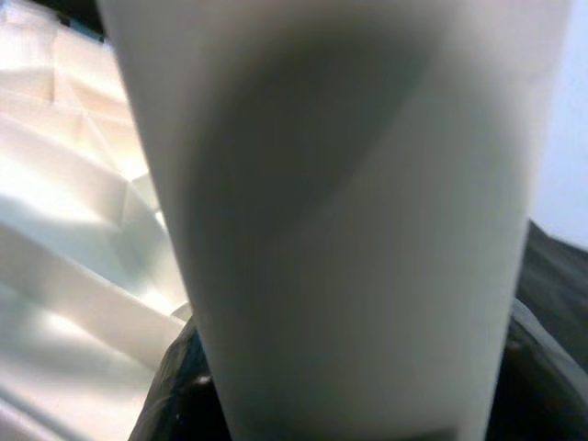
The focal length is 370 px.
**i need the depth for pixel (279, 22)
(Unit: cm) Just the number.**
4.0

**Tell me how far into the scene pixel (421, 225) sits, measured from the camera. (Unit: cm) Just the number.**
4.7

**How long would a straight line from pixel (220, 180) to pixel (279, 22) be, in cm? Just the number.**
2.0

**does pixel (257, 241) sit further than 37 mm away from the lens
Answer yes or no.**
Yes.

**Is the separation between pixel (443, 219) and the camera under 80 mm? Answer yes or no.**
Yes.

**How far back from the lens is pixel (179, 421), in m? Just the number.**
0.056

